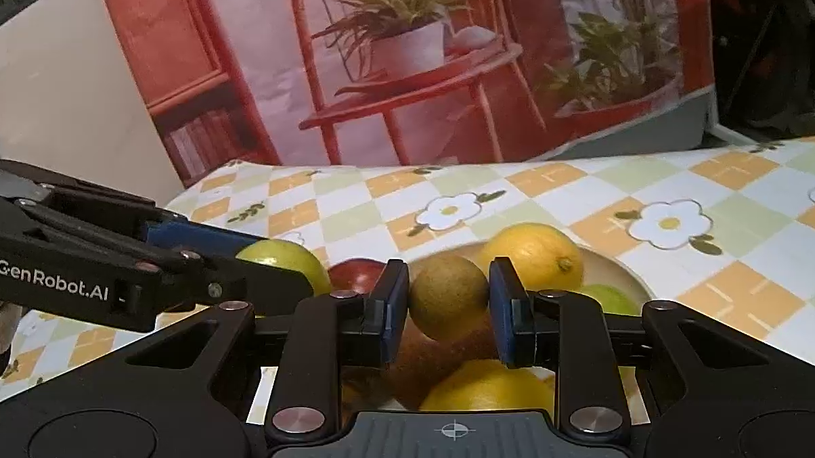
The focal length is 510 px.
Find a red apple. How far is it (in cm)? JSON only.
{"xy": [356, 276], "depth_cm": 23.6}
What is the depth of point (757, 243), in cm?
25.6
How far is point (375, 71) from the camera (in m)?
0.937
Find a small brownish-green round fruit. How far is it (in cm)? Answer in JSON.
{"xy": [450, 306], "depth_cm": 13.4}
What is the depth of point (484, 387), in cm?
14.6
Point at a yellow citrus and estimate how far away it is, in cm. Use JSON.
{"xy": [488, 387], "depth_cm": 14.6}
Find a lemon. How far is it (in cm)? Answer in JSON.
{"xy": [539, 256], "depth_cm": 22.5}
